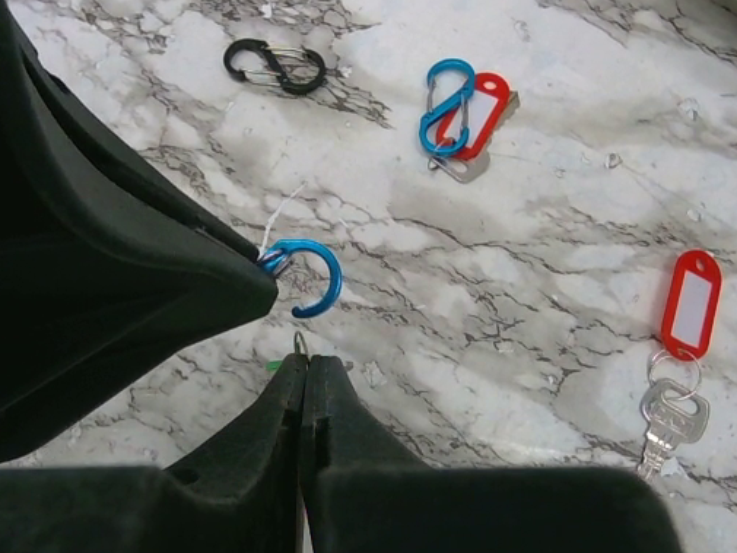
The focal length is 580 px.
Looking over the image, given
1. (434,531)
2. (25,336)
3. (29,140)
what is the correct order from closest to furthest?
(434,531), (29,140), (25,336)

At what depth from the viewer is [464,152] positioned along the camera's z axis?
264 mm

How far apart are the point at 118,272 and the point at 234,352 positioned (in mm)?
143

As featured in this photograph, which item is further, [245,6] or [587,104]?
[245,6]

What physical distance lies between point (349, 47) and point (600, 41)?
0.397 ft

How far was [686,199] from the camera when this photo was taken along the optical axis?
260 millimetres

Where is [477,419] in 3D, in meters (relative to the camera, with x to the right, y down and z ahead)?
(0.044, 0.058, 0.236)

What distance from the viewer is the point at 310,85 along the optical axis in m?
0.28

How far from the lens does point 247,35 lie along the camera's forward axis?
0.29 m

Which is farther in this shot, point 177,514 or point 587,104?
point 587,104

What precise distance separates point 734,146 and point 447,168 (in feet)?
0.42

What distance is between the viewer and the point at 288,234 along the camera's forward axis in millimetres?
260

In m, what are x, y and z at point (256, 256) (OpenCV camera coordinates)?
(-0.031, -0.006, 0.158)

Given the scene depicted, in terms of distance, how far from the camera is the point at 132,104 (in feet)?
0.92

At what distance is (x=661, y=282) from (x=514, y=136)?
0.09m

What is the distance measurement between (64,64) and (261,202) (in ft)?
0.43

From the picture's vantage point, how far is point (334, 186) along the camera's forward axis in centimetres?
26.6

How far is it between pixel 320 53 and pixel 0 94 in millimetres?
251

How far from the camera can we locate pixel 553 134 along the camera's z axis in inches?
10.65

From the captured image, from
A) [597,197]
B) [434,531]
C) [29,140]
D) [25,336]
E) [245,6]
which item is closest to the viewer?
[434,531]

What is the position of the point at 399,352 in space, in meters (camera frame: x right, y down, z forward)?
(0.013, 0.032, 0.244)

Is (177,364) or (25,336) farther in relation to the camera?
(177,364)

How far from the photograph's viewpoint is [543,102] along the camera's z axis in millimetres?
275
